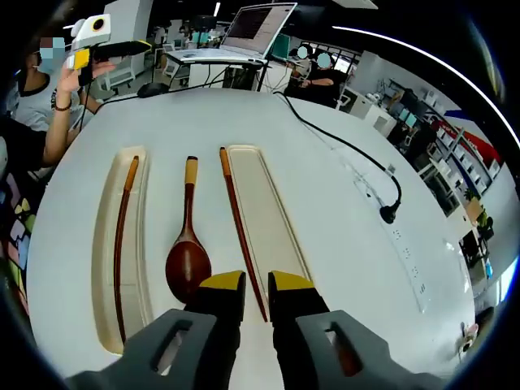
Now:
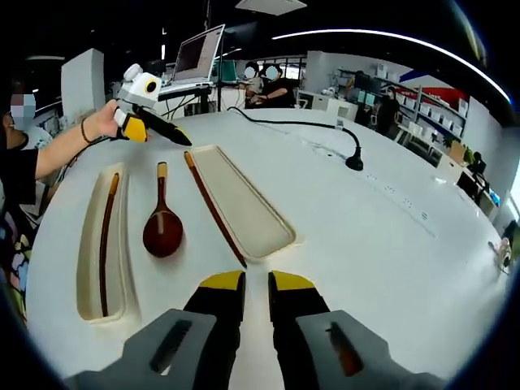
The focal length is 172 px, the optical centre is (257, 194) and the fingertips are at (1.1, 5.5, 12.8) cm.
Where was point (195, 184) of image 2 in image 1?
[228, 201]
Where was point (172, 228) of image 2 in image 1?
[200, 269]
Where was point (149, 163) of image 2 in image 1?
[177, 148]
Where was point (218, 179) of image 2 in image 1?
[255, 202]
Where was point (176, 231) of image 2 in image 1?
[203, 272]
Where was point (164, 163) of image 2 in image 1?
[195, 159]
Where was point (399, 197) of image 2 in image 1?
[411, 263]
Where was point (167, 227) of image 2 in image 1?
[195, 267]
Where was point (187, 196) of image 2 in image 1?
[215, 212]
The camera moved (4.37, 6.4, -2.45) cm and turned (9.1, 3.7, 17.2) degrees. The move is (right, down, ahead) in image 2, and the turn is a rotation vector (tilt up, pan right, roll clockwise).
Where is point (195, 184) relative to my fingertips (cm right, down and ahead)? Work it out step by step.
Match in image 1: (228, 201)
Lens distortion: small
Corrected for the turn = (228, 201) rotated by (-9.1, -3.7, -17.2) degrees = (223, 239)
Shift in y = 239 - 184 = 55 px
Pixels from centre = 239 - 194 = 45 px
Depth = (focal length * move down - pixels from centre * move ahead) / shift = (172 * 6.4 - 45 * (-2.45)) / 55 = (1100.8 - (-110.25)) / 55 = 1211.05 / 55 = 22.0 cm
Right of the camera ~ -8.3 cm
Down from the camera ~ -1.3 cm
Offset = (right, down, depth) - fingertips = (-8.3, -1.3, 22.0) - (1.1, 5.5, 12.8) = (-9.4, -6.8, 9.2) cm
Between the fingers? no
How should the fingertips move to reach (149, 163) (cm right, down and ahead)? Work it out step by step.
Match in image 1: (177, 148)
Lens distortion: too large to triangulate
Depth ~ 25.6 cm
Right of the camera ~ -19.0 cm
Down from the camera ~ -5.4 cm
Offset = (right, down, depth) - fingertips = (-19.0, -5.4, 25.6) - (1.1, 5.5, 12.8) = (-20.1, -10.9, 12.8) cm
Between the fingers? no
